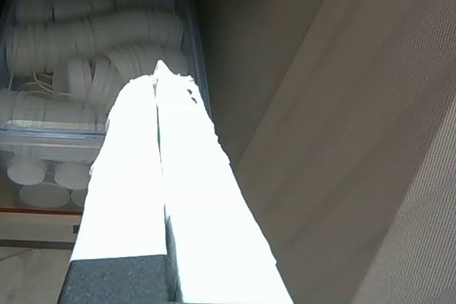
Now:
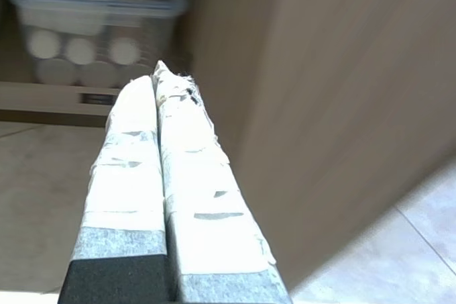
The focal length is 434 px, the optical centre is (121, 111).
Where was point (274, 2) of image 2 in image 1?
[372, 244]
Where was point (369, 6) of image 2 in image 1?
out of view
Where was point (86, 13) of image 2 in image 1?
[77, 145]
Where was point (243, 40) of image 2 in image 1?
[304, 247]
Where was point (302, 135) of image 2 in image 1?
out of view
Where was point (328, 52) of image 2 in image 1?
out of view
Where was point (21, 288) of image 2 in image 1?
out of view
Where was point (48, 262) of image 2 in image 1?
out of view
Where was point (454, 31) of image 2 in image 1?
out of view
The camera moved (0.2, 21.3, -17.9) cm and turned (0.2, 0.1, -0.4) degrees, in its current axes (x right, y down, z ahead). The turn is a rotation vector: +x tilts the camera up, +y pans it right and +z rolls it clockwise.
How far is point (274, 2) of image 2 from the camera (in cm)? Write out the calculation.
Same point in image 1: (372, 244)
Lens distortion: small
Without the rotation = (372, 244) rotated by (-0.2, -0.1, 0.4) degrees = (370, 247)
Disparity in y = 247 - 2 = 245 px
Pixels from centre = 247 - 111 = 136 px
Depth = (focal length × move down - pixels from centre × move ahead) / disparity = (434 × 21.3 - 136 × (-17.9)) / 245 = (9244.2 - (-2434.4)) / 245 = 11678.6 / 245 = 47.7 cm
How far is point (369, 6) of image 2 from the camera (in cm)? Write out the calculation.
Same point in image 1: out of view, so can't triangulate
Depth by eye ≈ 32.4 cm
